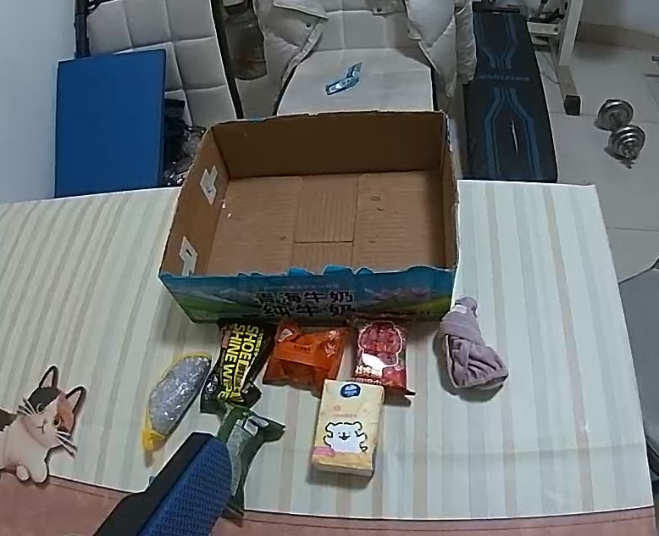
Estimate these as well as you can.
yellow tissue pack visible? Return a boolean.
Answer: true
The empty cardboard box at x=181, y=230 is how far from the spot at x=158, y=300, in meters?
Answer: 0.114 meters
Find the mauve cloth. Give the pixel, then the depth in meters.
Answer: x=469, y=360, 0.521 meters
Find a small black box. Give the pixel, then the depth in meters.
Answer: I don't see any small black box in this image.
